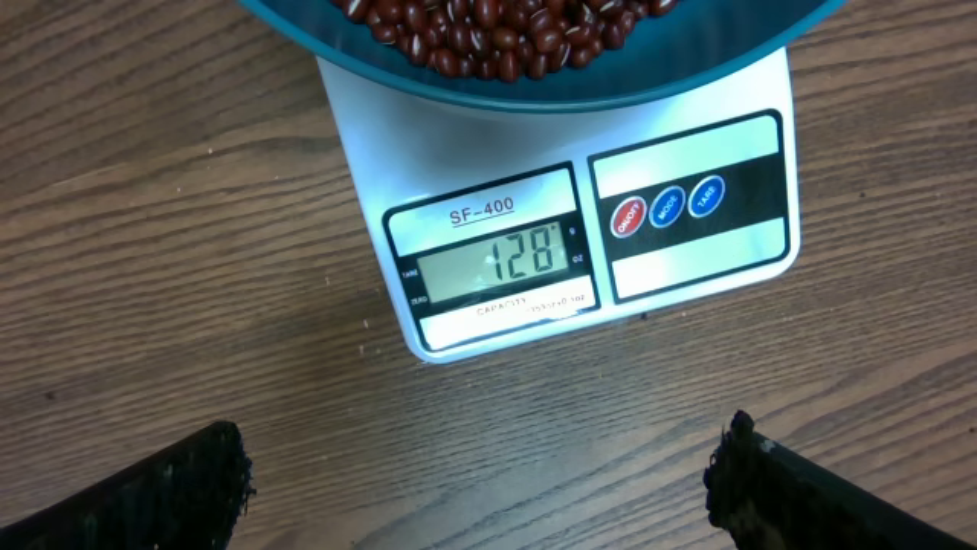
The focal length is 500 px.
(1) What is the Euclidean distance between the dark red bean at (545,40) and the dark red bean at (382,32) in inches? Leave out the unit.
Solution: 1.7
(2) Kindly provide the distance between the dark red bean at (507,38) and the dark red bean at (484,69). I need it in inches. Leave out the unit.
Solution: 0.4
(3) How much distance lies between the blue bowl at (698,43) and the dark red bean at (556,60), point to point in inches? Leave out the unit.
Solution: 1.5
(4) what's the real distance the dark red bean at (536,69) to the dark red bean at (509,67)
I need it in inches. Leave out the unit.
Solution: 0.3
